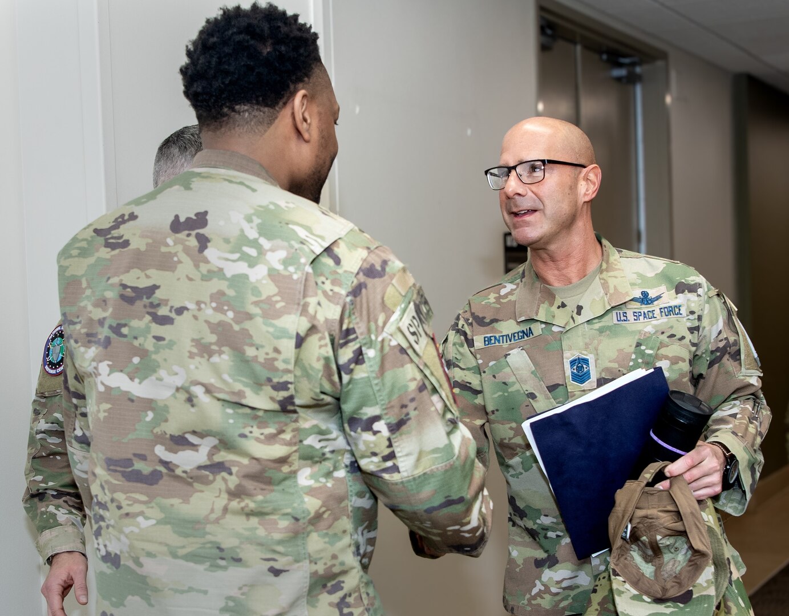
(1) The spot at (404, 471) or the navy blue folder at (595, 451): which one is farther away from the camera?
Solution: The navy blue folder at (595, 451)
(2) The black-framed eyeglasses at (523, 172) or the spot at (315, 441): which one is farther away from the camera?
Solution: The black-framed eyeglasses at (523, 172)
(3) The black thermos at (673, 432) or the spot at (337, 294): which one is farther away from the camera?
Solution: The black thermos at (673, 432)
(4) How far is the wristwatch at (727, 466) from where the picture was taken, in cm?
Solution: 199.6 cm
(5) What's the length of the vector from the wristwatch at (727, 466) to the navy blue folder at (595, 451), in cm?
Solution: 20.9 cm
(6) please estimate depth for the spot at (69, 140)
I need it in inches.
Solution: 86.2 in
